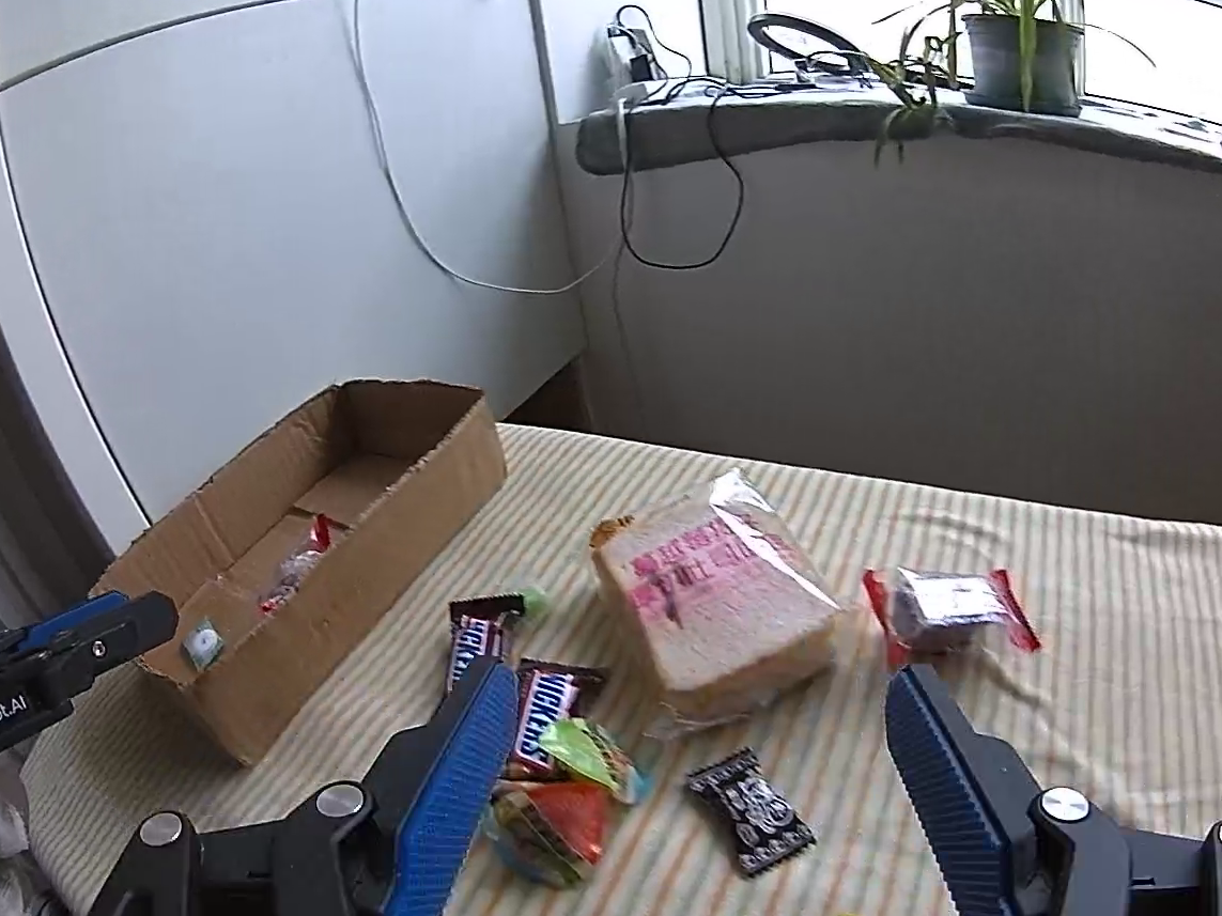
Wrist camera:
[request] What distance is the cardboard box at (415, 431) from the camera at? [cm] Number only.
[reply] 43.3
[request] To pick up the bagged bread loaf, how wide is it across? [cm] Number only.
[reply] 8.1
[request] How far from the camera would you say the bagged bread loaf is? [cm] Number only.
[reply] 27.2
